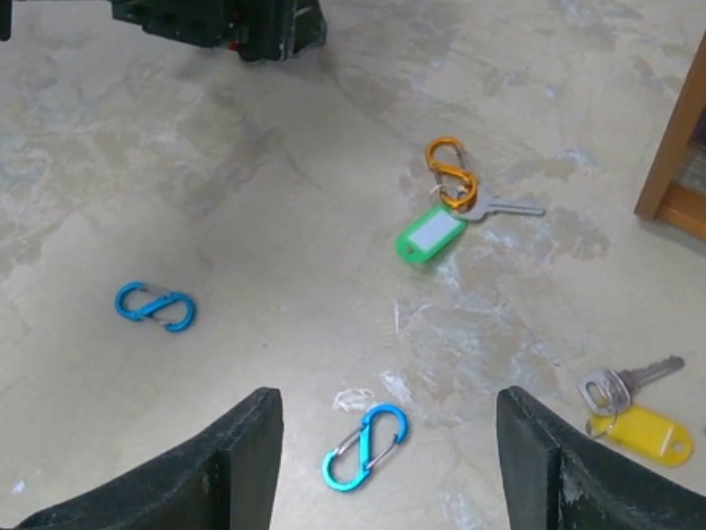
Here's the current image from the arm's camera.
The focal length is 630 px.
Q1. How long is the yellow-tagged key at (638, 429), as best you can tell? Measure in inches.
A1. 1.6 in

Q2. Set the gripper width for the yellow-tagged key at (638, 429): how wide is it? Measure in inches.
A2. 0.8 in

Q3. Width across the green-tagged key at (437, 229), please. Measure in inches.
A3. 0.9 in

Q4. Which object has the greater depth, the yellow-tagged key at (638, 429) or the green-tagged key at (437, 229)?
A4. The green-tagged key

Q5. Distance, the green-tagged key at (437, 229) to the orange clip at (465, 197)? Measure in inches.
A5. 1.0 in

